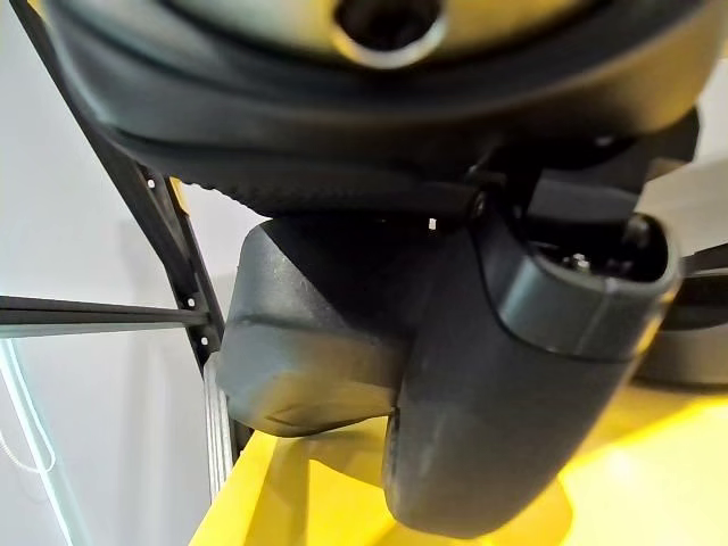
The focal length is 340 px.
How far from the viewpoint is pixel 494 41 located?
45 mm

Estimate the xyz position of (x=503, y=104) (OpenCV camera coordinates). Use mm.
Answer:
(18, -26, 50)

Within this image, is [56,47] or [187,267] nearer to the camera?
[56,47]

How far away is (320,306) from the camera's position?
7.7 centimetres

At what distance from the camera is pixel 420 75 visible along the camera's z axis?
4.9 cm

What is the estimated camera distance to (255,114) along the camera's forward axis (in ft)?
0.171

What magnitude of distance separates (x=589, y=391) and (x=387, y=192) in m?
0.051

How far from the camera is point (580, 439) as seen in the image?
6.7 centimetres

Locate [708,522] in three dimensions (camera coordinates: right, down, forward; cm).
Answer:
(10.7, 7.7, 11.0)

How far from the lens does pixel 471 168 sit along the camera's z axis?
2.37 inches

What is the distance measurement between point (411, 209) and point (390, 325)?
1.01 inches

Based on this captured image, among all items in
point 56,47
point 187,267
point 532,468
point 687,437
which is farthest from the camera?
point 187,267

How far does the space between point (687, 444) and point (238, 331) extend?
0.557 feet

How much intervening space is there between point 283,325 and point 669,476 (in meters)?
0.147

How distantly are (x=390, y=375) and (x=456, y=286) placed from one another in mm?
28

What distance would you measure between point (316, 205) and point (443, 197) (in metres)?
0.028

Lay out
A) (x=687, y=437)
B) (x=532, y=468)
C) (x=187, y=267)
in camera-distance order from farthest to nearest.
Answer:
(x=187, y=267) → (x=687, y=437) → (x=532, y=468)

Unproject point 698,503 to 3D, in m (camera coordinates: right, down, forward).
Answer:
(0.108, 0.073, 0.115)

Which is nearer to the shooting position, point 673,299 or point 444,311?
point 444,311

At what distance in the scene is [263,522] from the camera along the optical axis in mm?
107

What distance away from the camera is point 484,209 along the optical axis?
60 mm

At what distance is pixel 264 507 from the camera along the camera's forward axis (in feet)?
0.364
